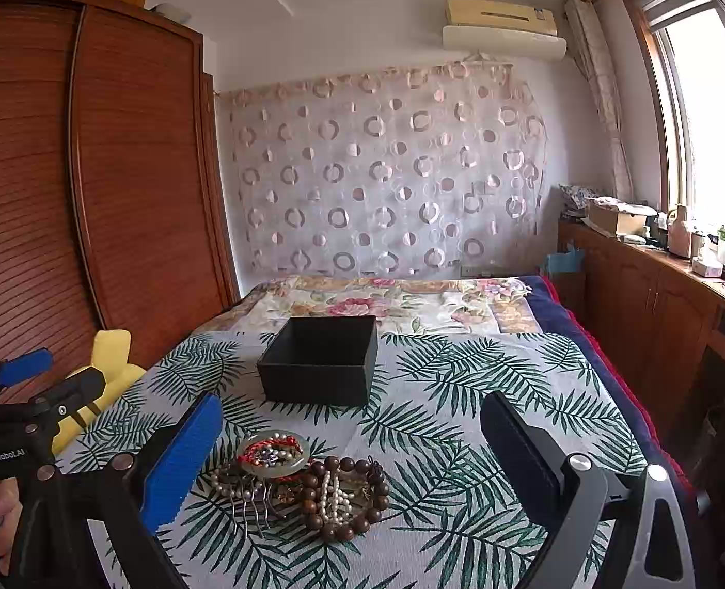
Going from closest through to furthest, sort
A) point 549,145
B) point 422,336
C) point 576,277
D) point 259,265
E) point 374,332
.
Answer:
point 374,332
point 422,336
point 576,277
point 549,145
point 259,265

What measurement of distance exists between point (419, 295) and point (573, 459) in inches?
54.21

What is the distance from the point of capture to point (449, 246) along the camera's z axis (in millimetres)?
2163

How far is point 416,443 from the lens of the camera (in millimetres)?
288

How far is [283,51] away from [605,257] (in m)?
2.547

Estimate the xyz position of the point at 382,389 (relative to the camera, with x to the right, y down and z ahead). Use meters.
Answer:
(0.025, 0.116, 0.378)

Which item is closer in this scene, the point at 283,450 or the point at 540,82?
the point at 283,450

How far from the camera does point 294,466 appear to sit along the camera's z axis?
0.815 feet

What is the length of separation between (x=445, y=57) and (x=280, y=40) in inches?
48.21

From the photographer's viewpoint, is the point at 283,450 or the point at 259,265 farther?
the point at 259,265

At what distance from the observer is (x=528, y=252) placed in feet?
6.701

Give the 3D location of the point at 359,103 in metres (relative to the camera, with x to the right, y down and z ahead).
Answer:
(-0.009, -1.314, 1.906)

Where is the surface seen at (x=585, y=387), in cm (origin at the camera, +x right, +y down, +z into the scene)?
(28.0, 11.3, 31.4)

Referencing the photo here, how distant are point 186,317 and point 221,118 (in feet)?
5.719

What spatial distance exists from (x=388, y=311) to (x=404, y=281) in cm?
35.2

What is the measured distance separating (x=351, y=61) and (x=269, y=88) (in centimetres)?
63.2

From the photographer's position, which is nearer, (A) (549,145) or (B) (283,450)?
(B) (283,450)

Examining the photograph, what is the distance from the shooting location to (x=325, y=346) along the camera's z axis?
1.496 feet

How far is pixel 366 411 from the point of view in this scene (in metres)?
0.341

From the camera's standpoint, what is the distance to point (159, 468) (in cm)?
6.3

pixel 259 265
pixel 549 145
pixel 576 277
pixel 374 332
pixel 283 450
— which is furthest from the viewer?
pixel 259 265

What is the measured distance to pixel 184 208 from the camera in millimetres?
1169

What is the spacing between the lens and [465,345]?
0.454 meters
